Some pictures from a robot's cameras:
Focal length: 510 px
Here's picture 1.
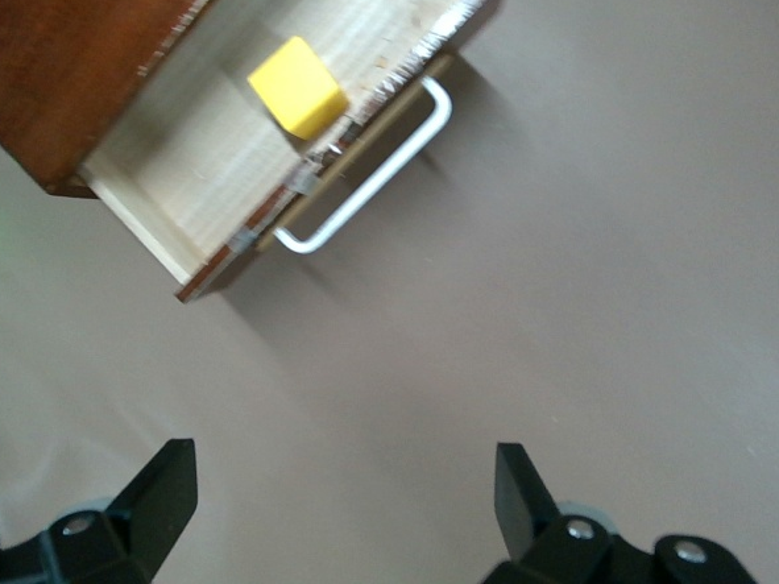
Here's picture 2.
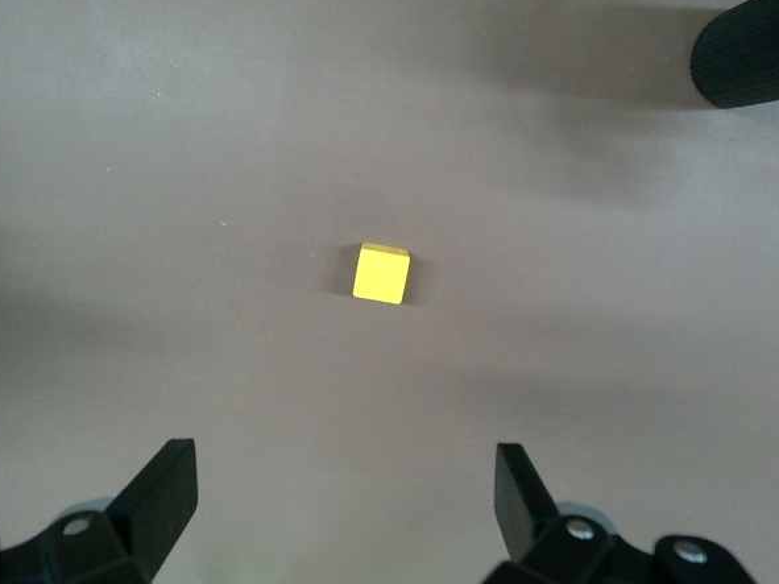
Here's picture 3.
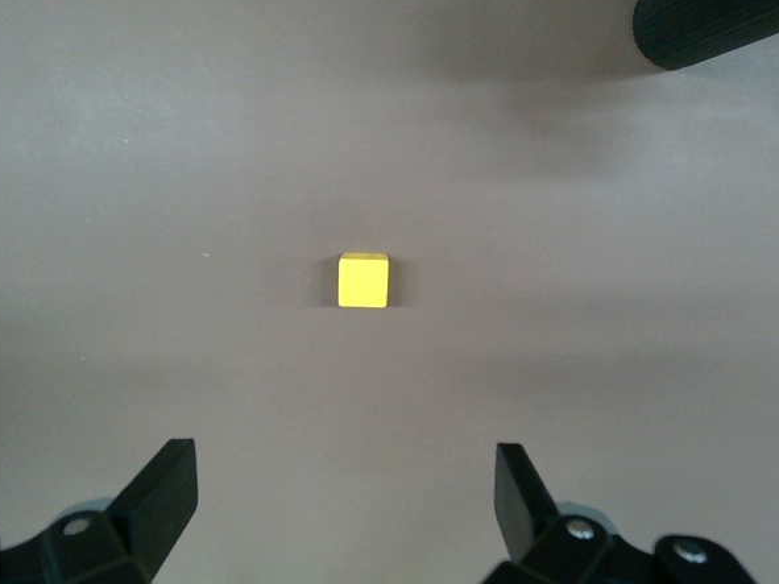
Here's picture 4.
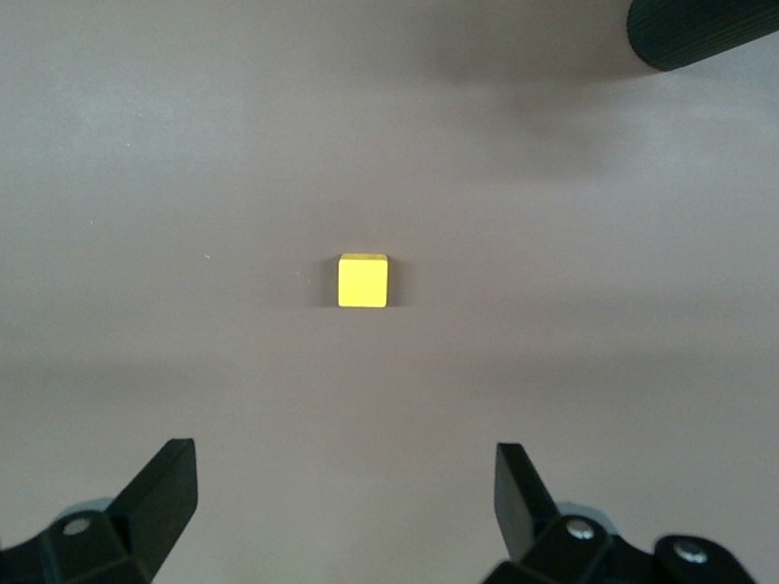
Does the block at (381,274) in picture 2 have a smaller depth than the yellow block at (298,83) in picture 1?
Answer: Nope
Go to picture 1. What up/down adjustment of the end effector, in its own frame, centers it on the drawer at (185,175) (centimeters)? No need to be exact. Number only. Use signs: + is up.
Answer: +11
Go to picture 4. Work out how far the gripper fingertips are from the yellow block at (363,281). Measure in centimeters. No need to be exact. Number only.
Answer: 36
